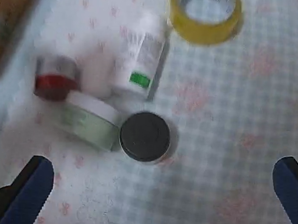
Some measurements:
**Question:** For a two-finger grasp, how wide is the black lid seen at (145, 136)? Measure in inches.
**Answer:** Around 2.3 inches across.

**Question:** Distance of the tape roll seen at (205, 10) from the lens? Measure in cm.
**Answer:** The tape roll seen at (205, 10) sits about 36.8 centimeters away.

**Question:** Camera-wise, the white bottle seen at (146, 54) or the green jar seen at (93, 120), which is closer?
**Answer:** The green jar is in front.

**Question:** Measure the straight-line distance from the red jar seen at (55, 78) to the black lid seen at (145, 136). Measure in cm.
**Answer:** That's roughly 12.6 centimeters.

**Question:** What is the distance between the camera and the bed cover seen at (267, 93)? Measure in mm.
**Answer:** Around 327 millimeters.

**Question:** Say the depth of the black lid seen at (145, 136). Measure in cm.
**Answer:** 28.4 centimeters or so.

